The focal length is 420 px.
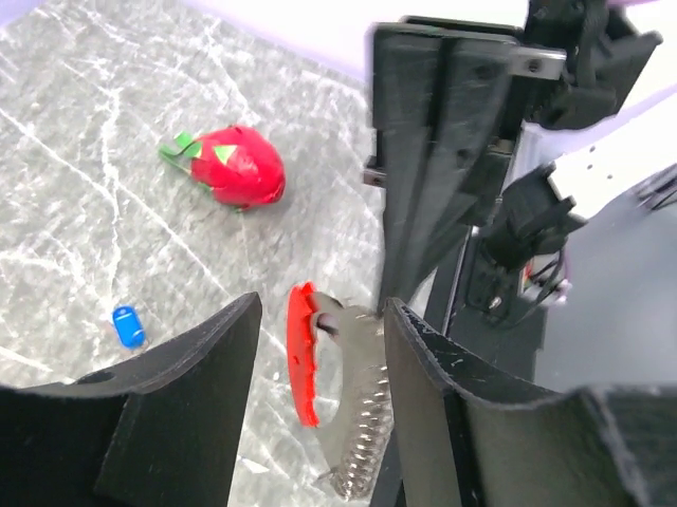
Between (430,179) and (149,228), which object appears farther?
(149,228)

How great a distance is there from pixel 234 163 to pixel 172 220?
0.376ft

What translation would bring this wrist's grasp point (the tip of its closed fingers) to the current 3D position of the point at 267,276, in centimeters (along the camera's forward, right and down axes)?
(34.2, -7.7, 0.6)

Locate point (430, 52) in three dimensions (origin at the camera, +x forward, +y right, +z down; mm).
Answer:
(165, 37, -82)

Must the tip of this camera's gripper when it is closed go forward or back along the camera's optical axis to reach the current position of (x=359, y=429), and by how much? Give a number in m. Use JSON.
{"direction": "forward", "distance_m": 0.068}

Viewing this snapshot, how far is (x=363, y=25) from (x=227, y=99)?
0.264 meters

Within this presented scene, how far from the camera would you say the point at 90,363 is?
0.402 m

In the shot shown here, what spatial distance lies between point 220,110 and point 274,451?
1.535ft

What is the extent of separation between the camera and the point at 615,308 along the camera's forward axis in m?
0.585

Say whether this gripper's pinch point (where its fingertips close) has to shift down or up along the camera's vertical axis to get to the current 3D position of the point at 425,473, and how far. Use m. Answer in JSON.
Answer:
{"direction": "down", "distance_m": 0.025}

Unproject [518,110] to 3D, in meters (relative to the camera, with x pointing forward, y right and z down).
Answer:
(0.193, 0.085, -0.069)

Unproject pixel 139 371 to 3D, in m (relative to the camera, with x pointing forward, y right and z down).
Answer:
(0.080, -0.038, 0.022)

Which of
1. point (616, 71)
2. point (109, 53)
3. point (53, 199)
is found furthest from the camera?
point (109, 53)

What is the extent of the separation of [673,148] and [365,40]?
0.496m

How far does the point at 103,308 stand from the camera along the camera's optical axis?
1.410 feet

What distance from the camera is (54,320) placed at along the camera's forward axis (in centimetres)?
41.3

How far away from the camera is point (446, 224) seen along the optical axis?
205 millimetres

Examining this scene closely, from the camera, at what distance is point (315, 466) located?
40.2 centimetres

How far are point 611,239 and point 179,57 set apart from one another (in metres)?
0.744

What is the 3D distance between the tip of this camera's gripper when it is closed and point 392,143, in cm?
8.1

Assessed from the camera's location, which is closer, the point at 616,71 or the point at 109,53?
the point at 616,71

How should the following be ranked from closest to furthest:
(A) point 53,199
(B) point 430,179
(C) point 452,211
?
(B) point 430,179, (C) point 452,211, (A) point 53,199

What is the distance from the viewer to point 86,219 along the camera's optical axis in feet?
1.558

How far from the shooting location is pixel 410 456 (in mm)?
95

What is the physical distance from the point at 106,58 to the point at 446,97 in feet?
2.058

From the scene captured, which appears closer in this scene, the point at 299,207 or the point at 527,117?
the point at 527,117

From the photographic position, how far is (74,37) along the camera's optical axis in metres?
0.613
